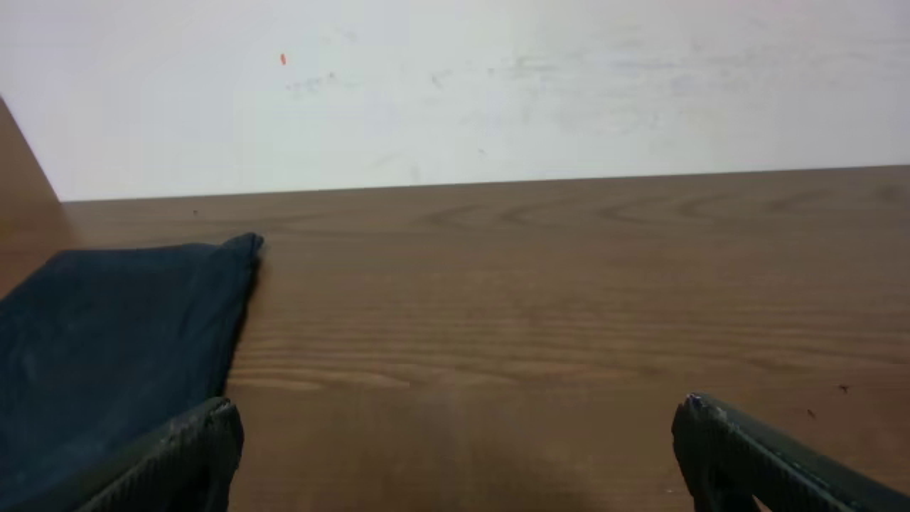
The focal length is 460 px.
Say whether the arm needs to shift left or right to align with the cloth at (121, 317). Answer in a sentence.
To bring the tool in line with the cloth at (121, 317), nudge it left.
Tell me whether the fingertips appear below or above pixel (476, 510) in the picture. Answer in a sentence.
In the picture, the fingertips are above pixel (476, 510).
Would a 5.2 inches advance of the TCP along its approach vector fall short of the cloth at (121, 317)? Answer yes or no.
Yes.
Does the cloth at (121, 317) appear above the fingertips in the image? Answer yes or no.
Yes.
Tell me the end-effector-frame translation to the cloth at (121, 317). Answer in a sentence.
Move the gripper 10.9 inches left, 5.4 inches down and 9.6 inches forward.
